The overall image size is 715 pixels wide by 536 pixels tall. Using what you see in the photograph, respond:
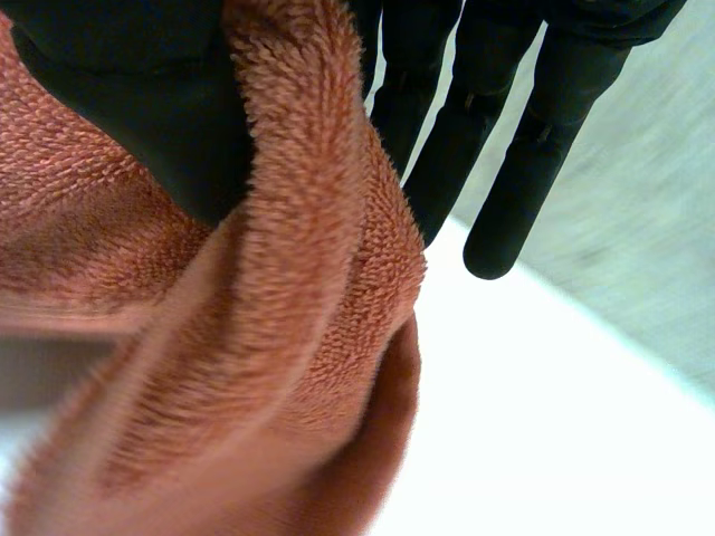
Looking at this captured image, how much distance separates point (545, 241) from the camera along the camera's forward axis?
632mm

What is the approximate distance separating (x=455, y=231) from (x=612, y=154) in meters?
0.23

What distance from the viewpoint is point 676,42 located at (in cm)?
51.3

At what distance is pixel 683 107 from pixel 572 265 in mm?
228

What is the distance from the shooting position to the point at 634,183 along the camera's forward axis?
56.0 cm

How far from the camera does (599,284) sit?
60.2 centimetres

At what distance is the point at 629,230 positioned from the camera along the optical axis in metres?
0.57

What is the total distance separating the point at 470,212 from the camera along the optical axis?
687 mm

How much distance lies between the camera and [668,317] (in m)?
0.56

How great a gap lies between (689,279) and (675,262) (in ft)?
0.09

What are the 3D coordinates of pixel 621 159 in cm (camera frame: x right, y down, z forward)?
(34.6, -13.6, 56.3)

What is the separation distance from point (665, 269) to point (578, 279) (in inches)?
4.03

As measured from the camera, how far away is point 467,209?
68.8cm

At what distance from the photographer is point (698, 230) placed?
0.53m

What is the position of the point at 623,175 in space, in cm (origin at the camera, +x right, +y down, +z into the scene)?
(34.9, -11.5, 56.4)

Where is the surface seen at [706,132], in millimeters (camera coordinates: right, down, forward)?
(414, -155, 512)

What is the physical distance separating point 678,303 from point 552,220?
186mm

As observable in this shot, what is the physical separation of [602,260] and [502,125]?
236 millimetres
